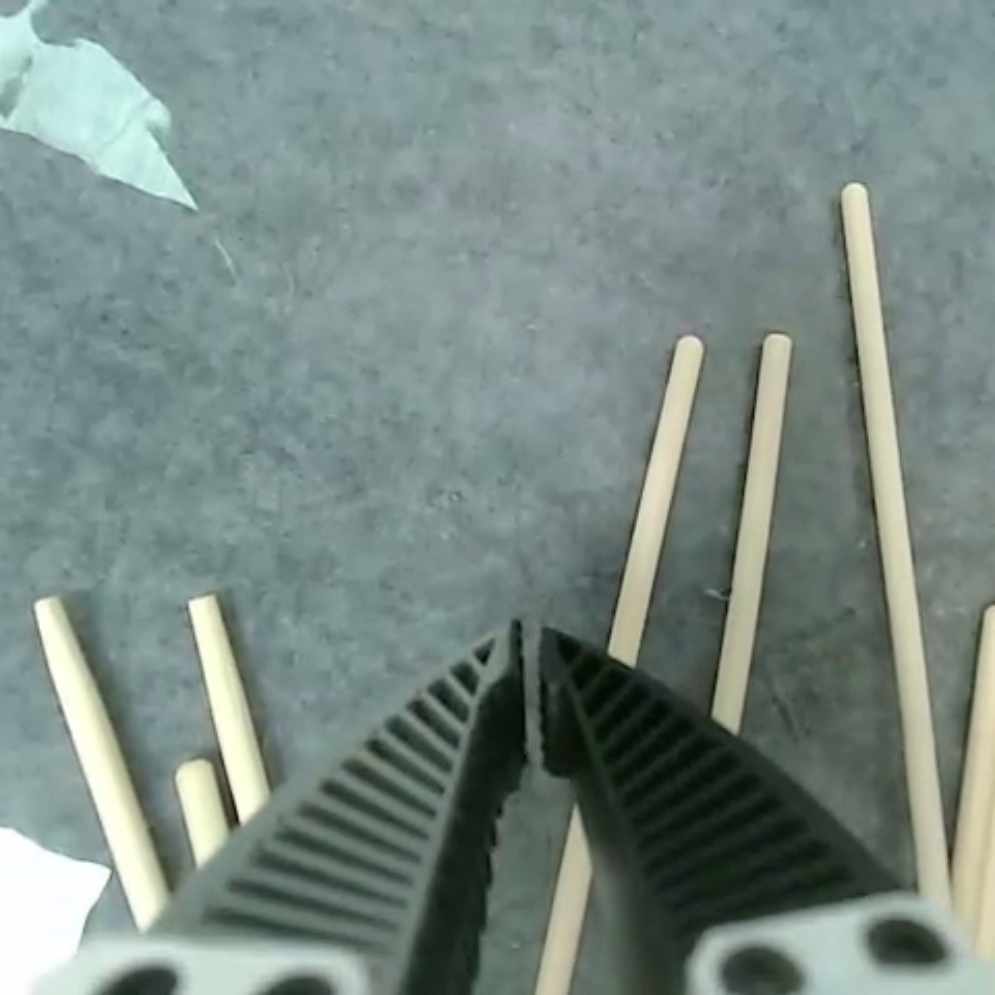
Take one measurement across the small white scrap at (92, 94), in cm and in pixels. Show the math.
Actual span ≈ 2.0 cm
Endpoints: (49, 144), (120, 62)
Apparent span = √((120 − 49)² + (144 − 62)²) = 108 px
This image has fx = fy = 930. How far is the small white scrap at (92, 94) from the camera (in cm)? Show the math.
Depth = focal length × actual span ÷ apparent span = 930 × 2.0 ÷ 108 = 17.2 cm
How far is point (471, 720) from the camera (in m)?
0.107
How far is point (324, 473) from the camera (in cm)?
16.9
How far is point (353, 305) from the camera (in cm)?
17.5
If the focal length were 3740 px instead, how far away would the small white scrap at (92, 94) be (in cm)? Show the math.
Depth = focal length × actual span ÷ apparent span = 3740 × 2.0 ÷ 108 = 69.3 cm
